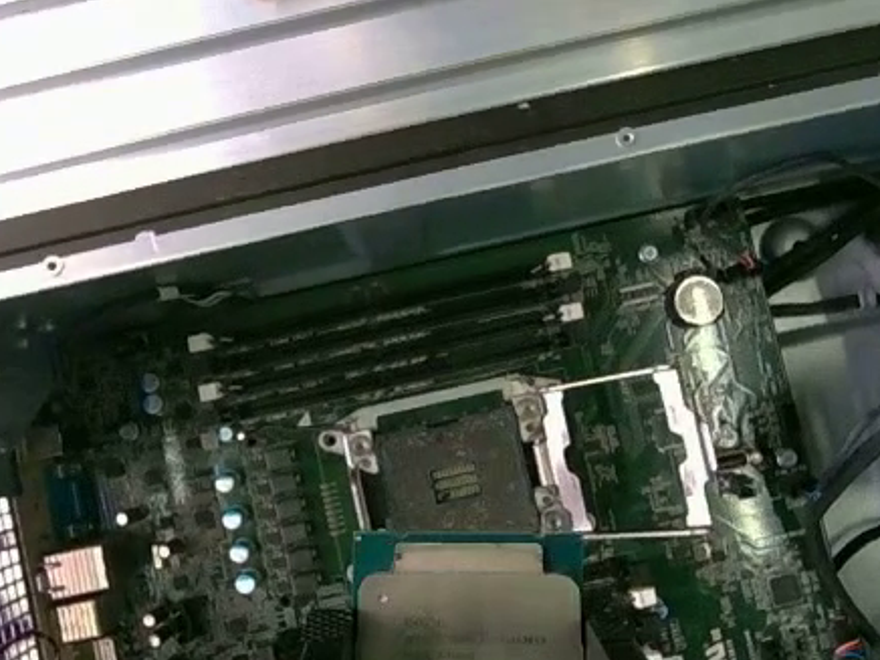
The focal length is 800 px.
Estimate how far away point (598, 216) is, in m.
0.329
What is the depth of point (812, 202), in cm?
34.9
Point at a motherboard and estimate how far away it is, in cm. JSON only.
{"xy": [584, 380], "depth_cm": 33.0}
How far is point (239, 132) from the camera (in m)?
0.359
